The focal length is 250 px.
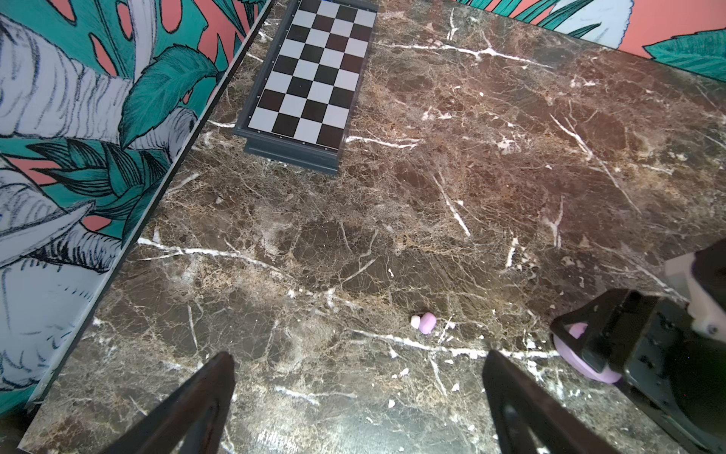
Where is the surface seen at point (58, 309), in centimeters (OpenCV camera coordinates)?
(-32.4, 9.3, 27.7)

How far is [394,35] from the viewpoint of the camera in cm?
40.9

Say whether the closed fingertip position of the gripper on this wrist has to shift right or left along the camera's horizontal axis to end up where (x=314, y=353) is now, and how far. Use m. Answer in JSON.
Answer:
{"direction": "left", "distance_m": 0.043}

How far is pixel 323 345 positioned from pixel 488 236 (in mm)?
231

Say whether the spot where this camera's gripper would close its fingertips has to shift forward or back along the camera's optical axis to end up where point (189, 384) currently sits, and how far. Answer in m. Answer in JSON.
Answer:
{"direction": "back", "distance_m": 0.019}

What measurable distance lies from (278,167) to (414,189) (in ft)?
0.584

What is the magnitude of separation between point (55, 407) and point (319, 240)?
0.288m

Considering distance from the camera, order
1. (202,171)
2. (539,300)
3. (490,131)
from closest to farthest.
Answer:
(539,300) < (202,171) < (490,131)

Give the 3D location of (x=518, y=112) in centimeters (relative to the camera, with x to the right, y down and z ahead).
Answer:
(24.2, -14.8, 37.8)

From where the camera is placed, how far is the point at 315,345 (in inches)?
10.62

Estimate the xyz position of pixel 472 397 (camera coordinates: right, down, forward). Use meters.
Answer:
(0.122, 0.173, 0.264)

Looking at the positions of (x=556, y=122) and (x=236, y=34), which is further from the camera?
(x=236, y=34)

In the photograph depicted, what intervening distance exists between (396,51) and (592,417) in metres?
0.493

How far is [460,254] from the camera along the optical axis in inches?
12.14

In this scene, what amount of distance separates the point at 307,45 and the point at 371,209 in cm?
22.5

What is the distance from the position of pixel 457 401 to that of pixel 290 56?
42.8 cm

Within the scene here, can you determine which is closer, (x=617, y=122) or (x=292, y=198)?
(x=292, y=198)

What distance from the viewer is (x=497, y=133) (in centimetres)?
36.4

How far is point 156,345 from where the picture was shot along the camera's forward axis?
0.858ft

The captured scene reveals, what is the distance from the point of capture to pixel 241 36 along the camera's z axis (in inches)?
17.22

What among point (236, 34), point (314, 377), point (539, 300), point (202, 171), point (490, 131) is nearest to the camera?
point (314, 377)

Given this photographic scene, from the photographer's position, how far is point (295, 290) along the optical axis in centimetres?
28.5

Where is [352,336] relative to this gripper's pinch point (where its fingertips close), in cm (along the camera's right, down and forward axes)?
(-0.2, 6.7, 18.1)

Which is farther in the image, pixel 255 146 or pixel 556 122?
pixel 556 122

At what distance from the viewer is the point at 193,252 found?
292mm

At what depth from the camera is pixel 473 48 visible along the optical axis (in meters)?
0.411

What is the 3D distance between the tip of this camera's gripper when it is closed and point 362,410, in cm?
20.6
